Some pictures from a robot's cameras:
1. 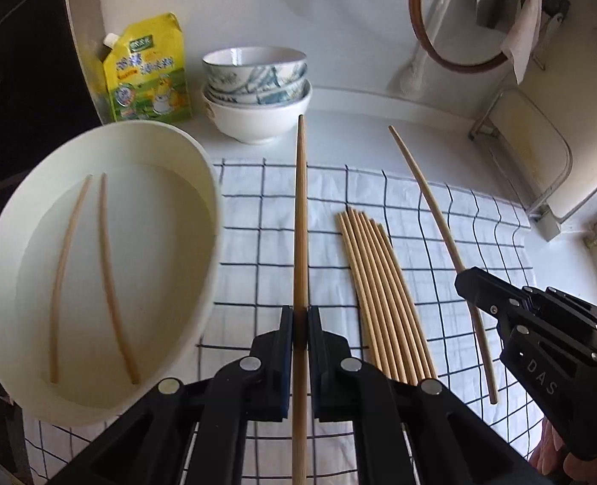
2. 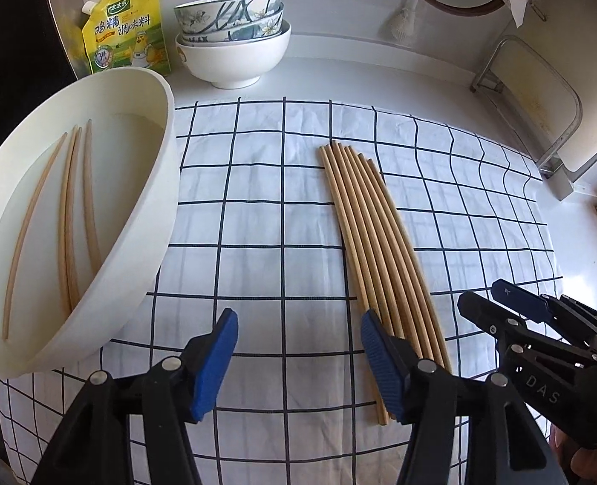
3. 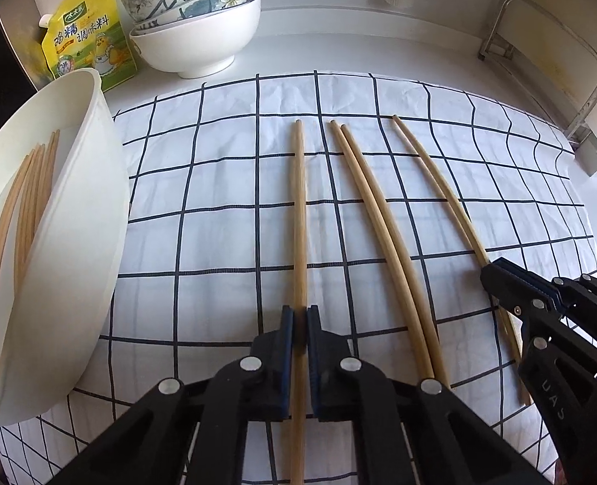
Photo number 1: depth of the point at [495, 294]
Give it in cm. 12.1
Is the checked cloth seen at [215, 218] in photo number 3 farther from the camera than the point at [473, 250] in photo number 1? No.
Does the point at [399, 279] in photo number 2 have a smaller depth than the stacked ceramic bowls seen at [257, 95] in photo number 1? Yes.
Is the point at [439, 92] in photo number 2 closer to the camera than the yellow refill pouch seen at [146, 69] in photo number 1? No.
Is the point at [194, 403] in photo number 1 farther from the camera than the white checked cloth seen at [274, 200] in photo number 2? No.
